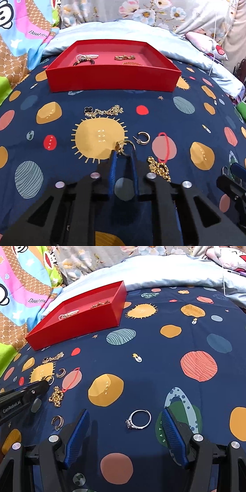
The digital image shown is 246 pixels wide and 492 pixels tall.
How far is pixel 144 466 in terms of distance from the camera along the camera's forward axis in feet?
0.302

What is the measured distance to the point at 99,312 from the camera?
22.9cm

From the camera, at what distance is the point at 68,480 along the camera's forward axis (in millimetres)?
95

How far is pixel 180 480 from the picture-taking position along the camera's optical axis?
75mm

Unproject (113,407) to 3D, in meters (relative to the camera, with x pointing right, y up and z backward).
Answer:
(-0.010, -0.040, -0.140)

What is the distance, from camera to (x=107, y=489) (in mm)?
83

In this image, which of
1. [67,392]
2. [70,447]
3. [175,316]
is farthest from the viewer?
[175,316]

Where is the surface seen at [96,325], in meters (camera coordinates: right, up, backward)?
(-0.051, 0.084, -0.249)

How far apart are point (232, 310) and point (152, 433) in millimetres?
304

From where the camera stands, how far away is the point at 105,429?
126mm

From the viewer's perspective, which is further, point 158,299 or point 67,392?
point 158,299

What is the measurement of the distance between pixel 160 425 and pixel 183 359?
0.086m

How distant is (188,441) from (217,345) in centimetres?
15.0

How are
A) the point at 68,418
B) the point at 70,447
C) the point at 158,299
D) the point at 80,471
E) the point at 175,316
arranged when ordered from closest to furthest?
the point at 70,447
the point at 80,471
the point at 68,418
the point at 175,316
the point at 158,299

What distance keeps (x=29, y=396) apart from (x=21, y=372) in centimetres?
17.5

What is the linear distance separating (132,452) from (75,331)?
242 millimetres

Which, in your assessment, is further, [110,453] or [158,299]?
[158,299]

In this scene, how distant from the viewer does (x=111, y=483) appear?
3.43 inches

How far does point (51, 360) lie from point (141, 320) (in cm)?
19.0

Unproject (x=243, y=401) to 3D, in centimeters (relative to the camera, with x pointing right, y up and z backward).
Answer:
(12.3, -3.1, -9.7)

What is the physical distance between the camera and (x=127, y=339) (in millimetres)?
215

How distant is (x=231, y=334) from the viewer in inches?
6.43
